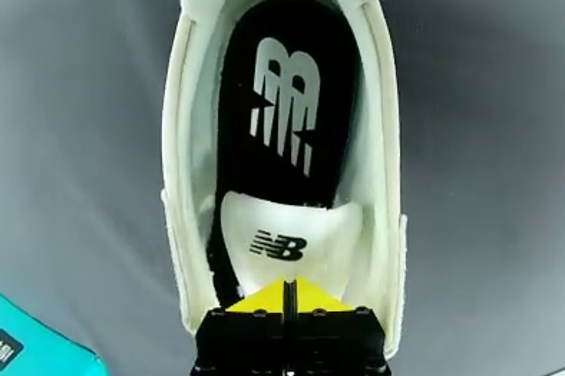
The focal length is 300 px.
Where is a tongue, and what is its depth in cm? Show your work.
Location: (276, 241)
Edge pixels: (225, 242), (354, 253)
Span in the image = √((354 - 225)² + (253 - 242)²) = 129 px
Physical span ≈ 4.8 cm
Distance from the camera = focal length × physical span / span in the image = 300 × 4.8 / 129 = 11.2 cm
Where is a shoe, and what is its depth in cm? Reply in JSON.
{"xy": [280, 142], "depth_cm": 13.4}
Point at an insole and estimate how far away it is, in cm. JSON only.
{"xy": [291, 62], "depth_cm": 12.6}
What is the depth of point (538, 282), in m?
0.19
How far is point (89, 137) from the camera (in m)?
0.18
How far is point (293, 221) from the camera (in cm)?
10.4
